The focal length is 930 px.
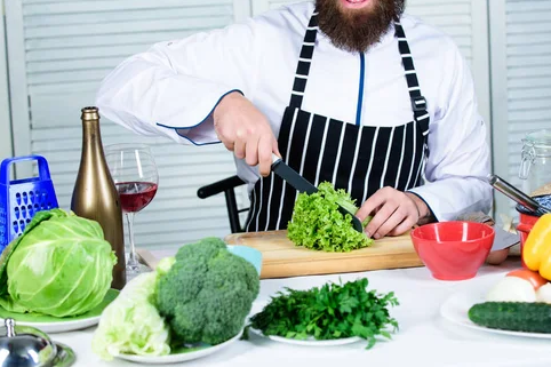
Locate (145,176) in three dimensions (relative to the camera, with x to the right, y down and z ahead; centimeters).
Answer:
(-27, -1, 197)

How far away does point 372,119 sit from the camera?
2.69 m

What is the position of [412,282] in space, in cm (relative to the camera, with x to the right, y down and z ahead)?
(28, 20, 190)

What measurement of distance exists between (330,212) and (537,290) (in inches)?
21.8

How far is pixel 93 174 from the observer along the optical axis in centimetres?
184

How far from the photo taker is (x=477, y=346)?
1531 mm

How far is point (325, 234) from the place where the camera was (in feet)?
6.62

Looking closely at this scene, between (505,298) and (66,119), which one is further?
(66,119)

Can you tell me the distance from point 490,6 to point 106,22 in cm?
167

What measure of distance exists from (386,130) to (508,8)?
172 cm

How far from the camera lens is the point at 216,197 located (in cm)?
413

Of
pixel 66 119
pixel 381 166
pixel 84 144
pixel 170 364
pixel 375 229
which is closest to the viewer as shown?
pixel 170 364

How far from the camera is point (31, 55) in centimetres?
399

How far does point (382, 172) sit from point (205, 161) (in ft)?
5.17

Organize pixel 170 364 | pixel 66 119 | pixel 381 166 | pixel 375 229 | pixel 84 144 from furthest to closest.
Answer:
pixel 66 119 > pixel 381 166 > pixel 375 229 > pixel 84 144 > pixel 170 364

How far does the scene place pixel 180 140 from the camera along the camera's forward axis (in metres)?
2.42

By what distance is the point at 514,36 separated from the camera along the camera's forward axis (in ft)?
13.5

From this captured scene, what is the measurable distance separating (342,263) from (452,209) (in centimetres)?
58

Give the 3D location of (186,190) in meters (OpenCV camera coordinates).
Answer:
(-0.39, 0.03, 4.13)

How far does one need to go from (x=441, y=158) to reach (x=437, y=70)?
263mm

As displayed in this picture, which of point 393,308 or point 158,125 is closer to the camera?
point 393,308

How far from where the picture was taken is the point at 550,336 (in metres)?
1.51

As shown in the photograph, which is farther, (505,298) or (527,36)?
(527,36)
